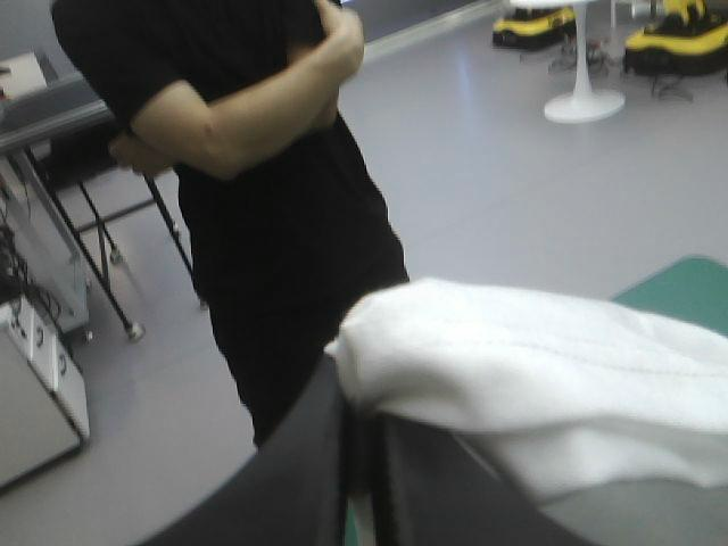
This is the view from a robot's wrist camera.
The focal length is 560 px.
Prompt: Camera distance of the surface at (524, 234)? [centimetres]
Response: About 264.1 centimetres.

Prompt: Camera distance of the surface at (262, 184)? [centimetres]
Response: I'd estimate 93.9 centimetres.

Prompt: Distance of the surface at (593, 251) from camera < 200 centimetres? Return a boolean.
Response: False

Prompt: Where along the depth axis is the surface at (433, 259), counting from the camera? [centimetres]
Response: Estimated at 265.5 centimetres.

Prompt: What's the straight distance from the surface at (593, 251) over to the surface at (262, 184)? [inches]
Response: It comes to 74.2 inches.

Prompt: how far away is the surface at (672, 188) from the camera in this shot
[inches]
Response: Its depth is about 105.2 inches.

